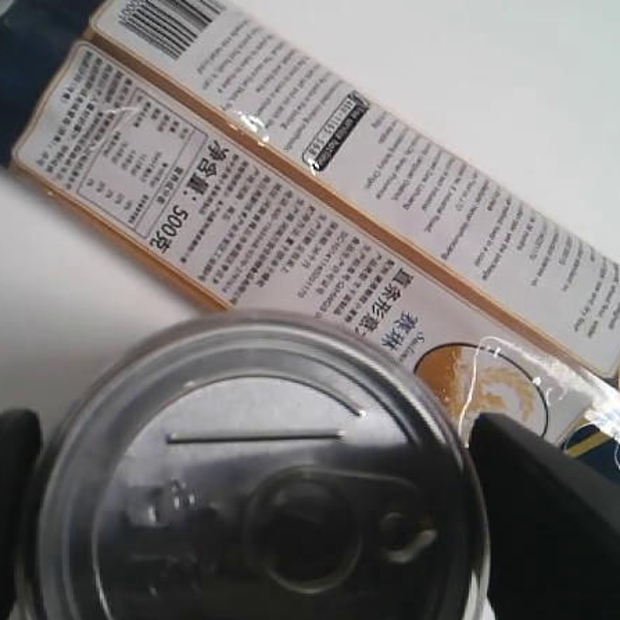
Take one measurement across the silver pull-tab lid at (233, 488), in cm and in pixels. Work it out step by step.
Actual size ≈ 6.7 cm
Edge pixels: (36, 488), (476, 488)
Size in the image = 476 - 36 = 440 px
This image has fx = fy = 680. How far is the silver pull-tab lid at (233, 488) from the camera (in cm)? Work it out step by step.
Distance from the camera = focal length * actual size / size in the image = 680 * 6.7 / 440 = 10.4 cm
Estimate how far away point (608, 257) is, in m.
0.24
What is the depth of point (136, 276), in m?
0.23
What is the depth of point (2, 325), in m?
0.22
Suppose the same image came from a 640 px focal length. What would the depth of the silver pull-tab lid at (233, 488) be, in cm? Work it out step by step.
Distance from the camera = focal length * actual size / size in the image = 640 * 6.7 / 440 = 9.7 cm
